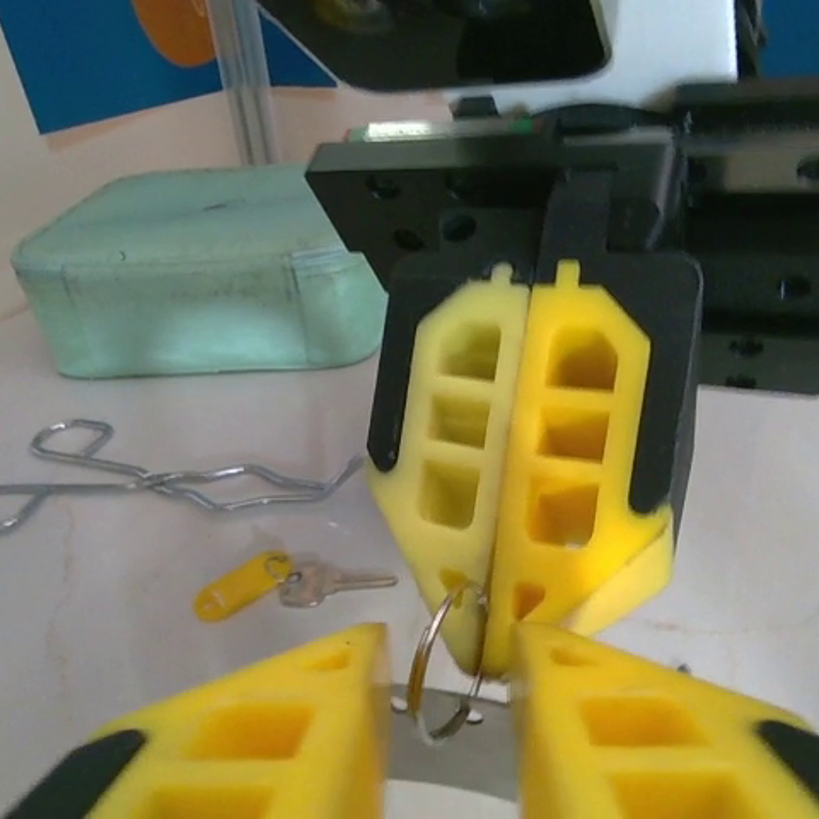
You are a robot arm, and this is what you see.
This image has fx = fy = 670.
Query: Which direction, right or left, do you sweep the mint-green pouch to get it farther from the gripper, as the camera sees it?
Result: left
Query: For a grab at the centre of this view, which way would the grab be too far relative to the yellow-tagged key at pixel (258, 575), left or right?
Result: right
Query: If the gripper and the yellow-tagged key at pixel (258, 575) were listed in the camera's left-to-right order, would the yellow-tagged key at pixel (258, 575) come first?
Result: yes
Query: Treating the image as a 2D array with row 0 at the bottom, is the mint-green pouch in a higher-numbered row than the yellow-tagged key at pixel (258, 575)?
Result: yes
